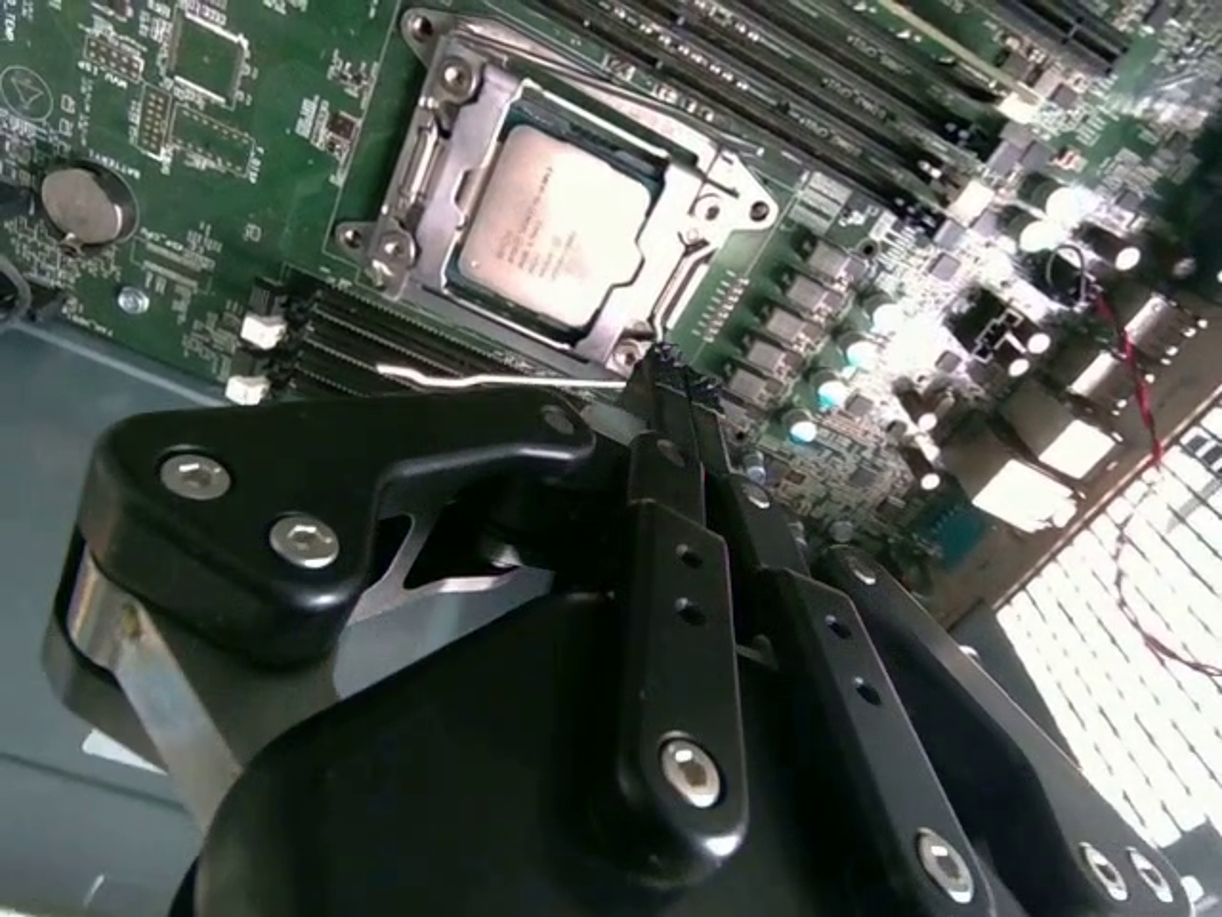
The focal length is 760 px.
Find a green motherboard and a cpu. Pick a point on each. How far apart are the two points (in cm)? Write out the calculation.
Green motherboard: at (228, 172), depth ≈ 19.7 cm
Cpu: at (556, 213), depth ≈ 19.3 cm
Gap in the image plane ≈ 8.7 cm
Depth gap = 19.7 − 19.3 = 0.4 cm
Total distance = √(gap in the image plane² + depth gap²) = √(8.7² + 0.4²) = 8.7 cm
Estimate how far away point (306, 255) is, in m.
0.208
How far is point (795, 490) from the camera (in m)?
0.246
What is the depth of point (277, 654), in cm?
7.0
